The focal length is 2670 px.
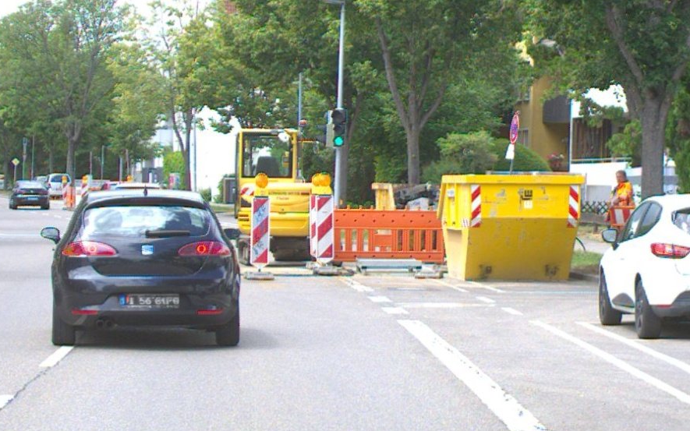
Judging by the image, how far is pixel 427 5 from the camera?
70227 mm

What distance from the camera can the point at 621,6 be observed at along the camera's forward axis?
4197cm

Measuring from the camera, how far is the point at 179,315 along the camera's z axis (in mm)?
23474

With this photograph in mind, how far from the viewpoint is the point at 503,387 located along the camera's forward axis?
65.8 ft

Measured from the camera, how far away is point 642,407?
61.3ft

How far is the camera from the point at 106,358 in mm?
23261

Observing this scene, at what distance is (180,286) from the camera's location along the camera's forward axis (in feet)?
76.9
